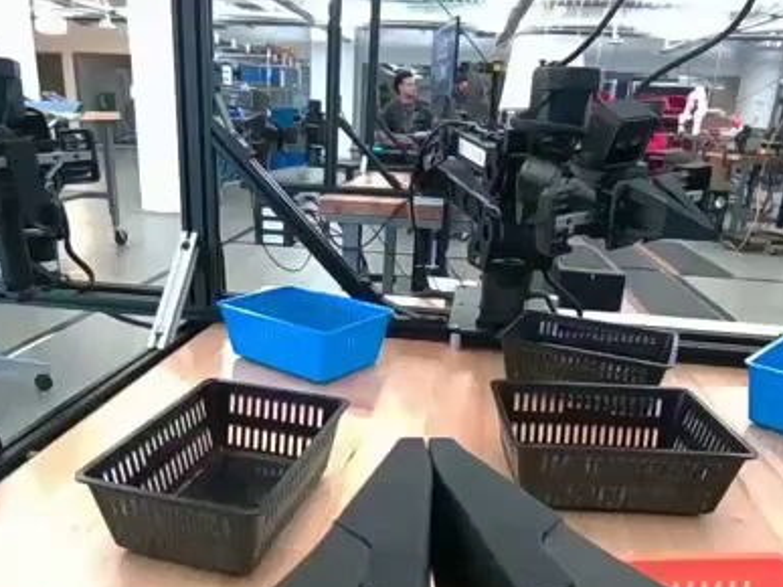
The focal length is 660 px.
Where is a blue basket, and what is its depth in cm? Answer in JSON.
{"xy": [308, 332], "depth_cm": 62.9}
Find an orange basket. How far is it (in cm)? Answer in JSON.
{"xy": [749, 577], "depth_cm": 31.5}
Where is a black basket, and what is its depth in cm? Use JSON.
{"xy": [219, 436], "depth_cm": 51.0}
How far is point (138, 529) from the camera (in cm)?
37.7
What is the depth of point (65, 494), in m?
0.445
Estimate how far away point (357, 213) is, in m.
2.200
